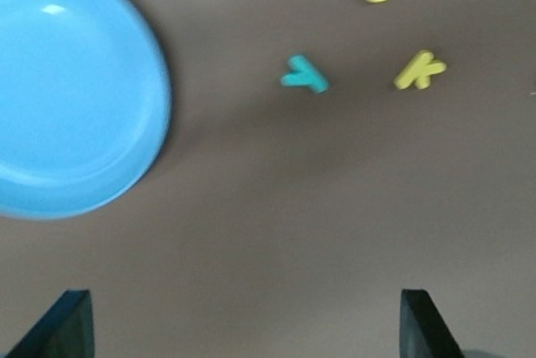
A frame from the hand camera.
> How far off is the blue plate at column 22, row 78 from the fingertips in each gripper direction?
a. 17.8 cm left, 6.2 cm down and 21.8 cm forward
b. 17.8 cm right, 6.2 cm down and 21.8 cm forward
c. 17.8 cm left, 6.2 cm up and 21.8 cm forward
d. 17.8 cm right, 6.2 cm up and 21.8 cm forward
c
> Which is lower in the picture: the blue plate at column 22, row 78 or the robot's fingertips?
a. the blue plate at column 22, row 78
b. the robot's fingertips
b
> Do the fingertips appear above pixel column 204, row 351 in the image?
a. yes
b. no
a
